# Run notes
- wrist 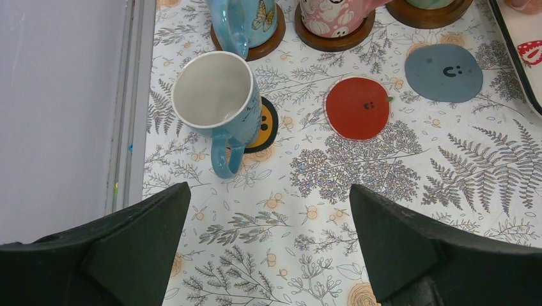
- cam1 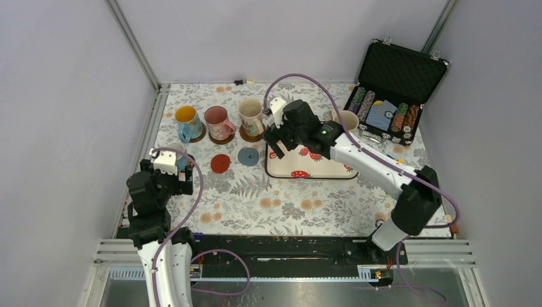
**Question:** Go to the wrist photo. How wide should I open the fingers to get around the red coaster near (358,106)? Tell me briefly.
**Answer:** Side to side, the width of the red coaster near (358,106) is about 76 mm.

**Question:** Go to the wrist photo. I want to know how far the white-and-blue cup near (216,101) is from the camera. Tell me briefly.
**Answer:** Measured from the camera, the white-and-blue cup near (216,101) is 318 mm away.

